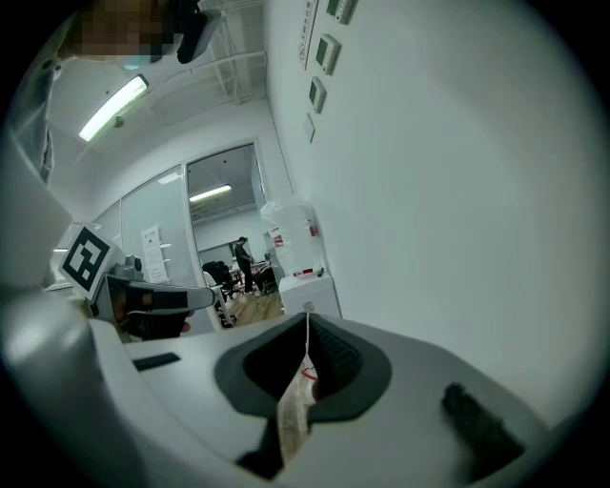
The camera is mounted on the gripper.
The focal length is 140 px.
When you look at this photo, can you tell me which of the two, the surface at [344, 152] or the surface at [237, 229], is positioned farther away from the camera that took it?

The farther one is the surface at [237, 229].

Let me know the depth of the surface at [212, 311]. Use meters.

Looks like 1.327m.

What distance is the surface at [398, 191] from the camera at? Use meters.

About 0.200m from the camera.

